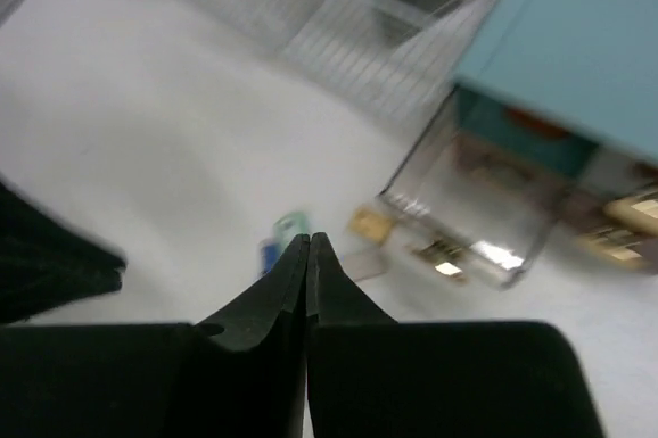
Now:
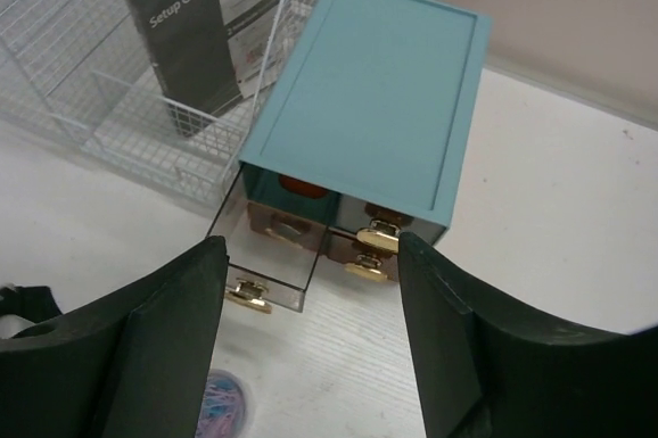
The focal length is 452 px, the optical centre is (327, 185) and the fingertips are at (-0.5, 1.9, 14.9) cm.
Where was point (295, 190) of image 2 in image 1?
[521, 126]
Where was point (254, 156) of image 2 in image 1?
[473, 75]
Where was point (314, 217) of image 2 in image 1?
[547, 167]
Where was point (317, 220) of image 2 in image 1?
[551, 170]
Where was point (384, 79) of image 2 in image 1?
out of view
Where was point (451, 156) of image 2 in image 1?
out of view
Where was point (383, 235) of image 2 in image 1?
[654, 214]
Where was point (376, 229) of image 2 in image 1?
[646, 201]
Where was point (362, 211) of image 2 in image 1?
[626, 171]
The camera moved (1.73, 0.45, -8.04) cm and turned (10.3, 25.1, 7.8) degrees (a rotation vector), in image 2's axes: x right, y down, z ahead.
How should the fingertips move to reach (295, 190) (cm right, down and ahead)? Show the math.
In image 1: (521, 126)
Lens distortion: small, but there's too little parallax to triangulate reliably
Depth by eye ≈ 39.2 cm
Right of the camera = (x - centre x) · depth / focal length = (295 - 327) · 39.2 / 452 = -2.8 cm
Down from the camera = (y - centre y) · depth / focal length = (190 - 185) · 39.2 / 452 = 0.4 cm
Offset = (right, down, depth) - fingertips = (-2.8, 0.4, 39.2) - (-0.5, 1.9, 14.9) = (-2.3, -1.5, 24.3) cm
Would closing now pinch that exact spot? no
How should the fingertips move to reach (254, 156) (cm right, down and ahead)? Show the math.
In image 1: (473, 75)
Lens distortion: small
Corrected for the turn = (473, 75) rotated by (-10.3, -25.1, -7.8) degrees = (259, 157)
Shift in x = 259 - 254 = 5 px, too small to triangulate
Depth by eye ≈ 33.4 cm
Right of the camera = (x - centre x) · depth / focal length = (254 - 327) · 33.4 / 452 = -5.4 cm
Down from the camera = (y - centre y) · depth / focal length = (156 - 185) · 33.4 / 452 = -2.1 cm
Offset = (right, down, depth) - fingertips = (-5.4, -2.1, 33.4) - (-0.5, 1.9, 14.9) = (-4.9, -4.0, 18.5) cm
Would closing now pinch that exact spot? no
